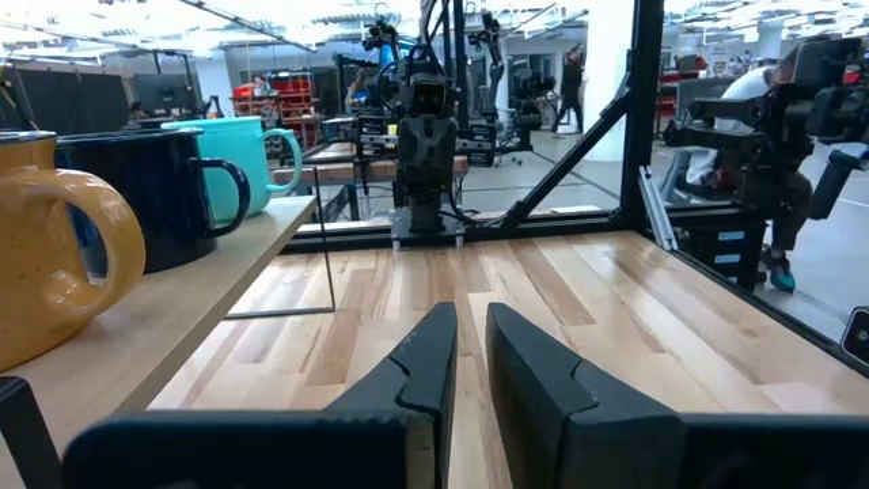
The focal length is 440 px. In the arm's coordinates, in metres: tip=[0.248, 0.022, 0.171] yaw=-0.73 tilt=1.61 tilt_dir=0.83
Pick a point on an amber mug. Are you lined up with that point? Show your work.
Amber mug: pixel (52, 299)
Where the gripper would land if lowered vertically: below the picture
Gap right in the picture: about -0.189 m
Gap up in the picture: about 0.084 m
Picture right, in the arm's axes = (cos(yaw), sin(yaw)) = (cos(-0.73), sin(-0.73)) = (0.745, -0.667)
Picture up, in the arm's axes = (-sin(yaw), cos(yaw)) = (0.667, 0.745)
Move = gap right * picture right + gap up * picture up = -0.189 * (0.745, -0.667) + 0.084 * (0.667, 0.745) = (-0.085, 0.189) m
Target = tip + move = (0.248, 0.022) + (-0.085, 0.189) = (0.163, 0.211) m
Length of the move = sqrt((-0.085)^2 + 0.189^2) = 0.207 m
Lined up (within 0.02 m)? 0.207 >= 0.02, so no
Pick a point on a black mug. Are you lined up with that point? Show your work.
Black mug: pixel (150, 163)
Where the gripper would land if lowered vertically: below the picture
Gap right in the picture: about -0.194 m
Gap up in the picture: about 0.185 m
Picture right, in the arm's axes = (cos(yaw), sin(yaw)) = (cos(-0.73), sin(-0.73)) = (0.745, -0.667)
Picture up, in the arm's axes = (-sin(yaw), cos(yaw)) = (0.667, 0.745)
Move = gap right * picture right + gap up * picture up = -0.194 * (0.745, -0.667) + 0.185 * (0.667, 0.745) = (-0.021, 0.267) m
Target = tip + move = (0.248, 0.022) + (-0.021, 0.267) = (0.227, 0.289) m
Length of the move = sqrt((-0.021)^2 + 0.267^2) = 0.268 m
Lined up (within 0.02 m)? 0.268 >= 0.02, so no
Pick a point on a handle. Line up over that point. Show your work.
Handle: pixel (207, 162)
Where the gripper would land if lowered vertically: below the picture
Gap right in the picture: about -0.174 m
Gap up in the picture: about 0.219 m
Picture right, in the arm's axes = (cos(yaw), sin(yaw)) = (cos(-0.73), sin(-0.73)) = (0.745, -0.667)
Picture up, in the arm's axes = (-sin(yaw), cos(yaw)) = (0.667, 0.745)
Move = gap right * picture right + gap up * picture up = -0.174 * (0.745, -0.667) + 0.219 * (0.667, 0.745) = (0.016, 0.279) m
Target = tip + move = (0.248, 0.022) + (0.016, 0.279) = (0.264, 0.301) m
Length of the move = sqrt(0.016^2 + 0.279^2) = 0.279 m
Lined up before the move (within 0.02 m)? 0.279 >= 0.02, so no
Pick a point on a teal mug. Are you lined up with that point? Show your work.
Teal mug: pixel (231, 140)
Where the gripper would land if lowered vertically: below the picture
Gap right in the picture: about -0.195 m
Gap up in the picture: about 0.308 m
Picture right, in the arm's axes = (cos(yaw), sin(yaw)) = (cos(-0.73), sin(-0.73)) = (0.745, -0.667)
Picture up, in the arm's axes = (-sin(yaw), cos(yaw)) = (0.667, 0.745)
Move = gap right * picture right + gap up * picture up = -0.195 * (0.745, -0.667) + 0.308 * (0.667, 0.745) = (0.060, 0.360) m
Target = tip + move = (0.248, 0.022) + (0.060, 0.360) = (0.308, 0.382) m
Length of the move = sqrt(0.060^2 + 0.360^2) = 0.365 m
Lined up (within 0.02 m)? 0.365 >= 0.02, so no
